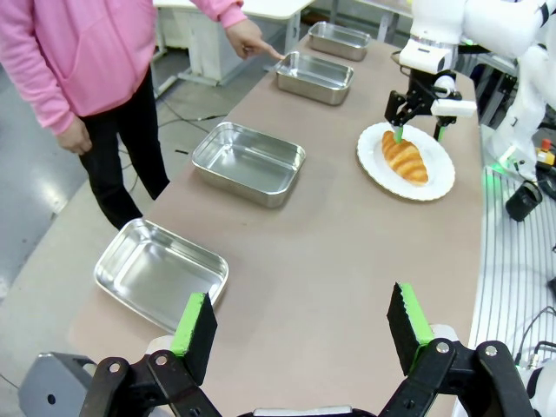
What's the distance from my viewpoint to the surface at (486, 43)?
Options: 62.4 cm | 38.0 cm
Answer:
38.0 cm
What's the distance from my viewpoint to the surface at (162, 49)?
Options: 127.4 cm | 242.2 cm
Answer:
242.2 cm
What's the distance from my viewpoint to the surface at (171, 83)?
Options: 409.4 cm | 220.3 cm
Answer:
220.3 cm
